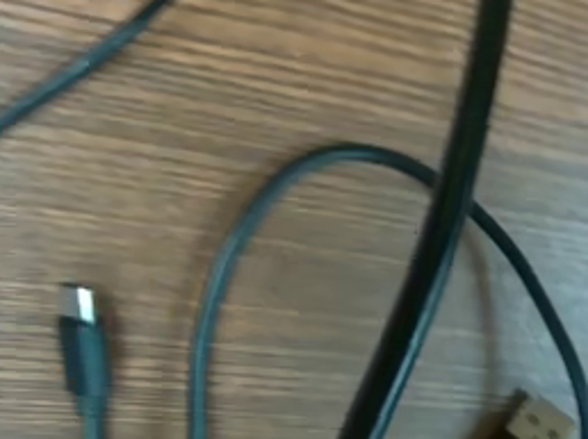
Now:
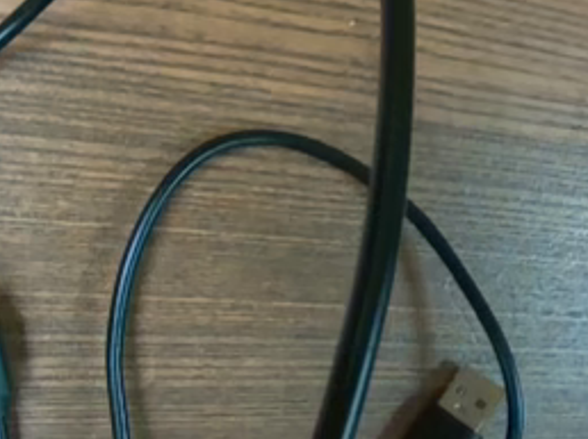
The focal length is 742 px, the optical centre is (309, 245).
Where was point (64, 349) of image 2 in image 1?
[159, 352]
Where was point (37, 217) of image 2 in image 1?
[144, 221]
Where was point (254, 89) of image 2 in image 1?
[358, 112]
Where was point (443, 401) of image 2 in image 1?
[512, 427]
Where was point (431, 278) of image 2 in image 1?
[510, 307]
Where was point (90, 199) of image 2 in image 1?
[195, 207]
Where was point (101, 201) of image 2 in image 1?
[205, 210]
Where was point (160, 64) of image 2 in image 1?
[272, 82]
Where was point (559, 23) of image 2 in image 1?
out of view
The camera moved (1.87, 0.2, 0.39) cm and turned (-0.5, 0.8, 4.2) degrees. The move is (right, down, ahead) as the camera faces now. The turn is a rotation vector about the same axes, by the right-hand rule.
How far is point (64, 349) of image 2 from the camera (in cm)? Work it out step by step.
In image 1: (159, 352)
Lens distortion: small
With the camera's turn undone = (159, 352) rotated by (0.5, -0.8, -4.2) degrees = (156, 357)
Disparity in x = 156 - 64 = 92 px
Pixels from centre = 156 - 309 = -153 px
Depth = (focal length × move right - pixels from centre × move ahead) / disparity = (742 × 1.87 - (-153) × 0.39) / 92 = (1387.54 - (-59.67)) / 92 = 1447.21 / 92 = 15.7 cm
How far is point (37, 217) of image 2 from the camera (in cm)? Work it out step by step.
In image 1: (144, 221)
Lens distortion: small
With the camera's turn undone = (144, 221) rotated by (0.5, -0.8, -4.2) degrees = (132, 227)
Disparity in x = 132 - 37 = 95 px
Pixels from centre = 132 - 309 = -177 px
Depth = (focal length × move right - pixels from centre × move ahead) / disparity = (742 × 1.87 - (-177) × 0.39) / 95 = (1387.54 - (-69.03)) / 95 = 1456.57 / 95 = 15.3 cm
